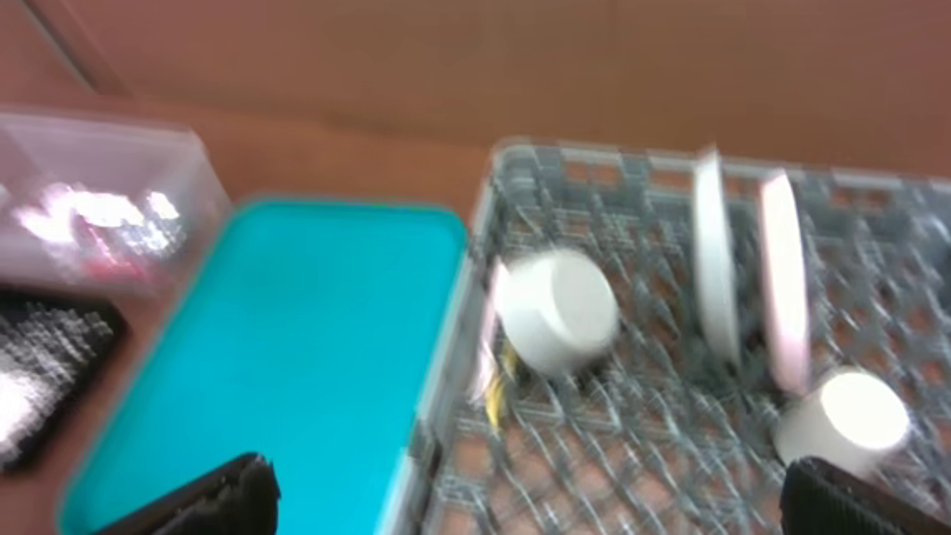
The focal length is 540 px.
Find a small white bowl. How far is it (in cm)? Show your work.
Position in the image: (557, 305)
Endpoints: (539, 254), (577, 369)
Apparent size = √((577 - 539)² + (369 - 254)²) = 121 px
True size ≈ 10.6 cm
Depth = focal length · true size / apparent size = 540 · 10.6 / 121 = 47.3 cm
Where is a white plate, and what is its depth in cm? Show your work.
Position in the image: (712, 235)
Endpoints: (705, 154), (720, 357)
Apparent size = √((720 - 705)² + (357 - 154)²) = 204 px
True size ≈ 16.1 cm
Depth = focal length · true size / apparent size = 540 · 16.1 / 204 = 42.6 cm
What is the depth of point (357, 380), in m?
0.546
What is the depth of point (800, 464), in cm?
9.1
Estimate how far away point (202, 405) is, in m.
0.537
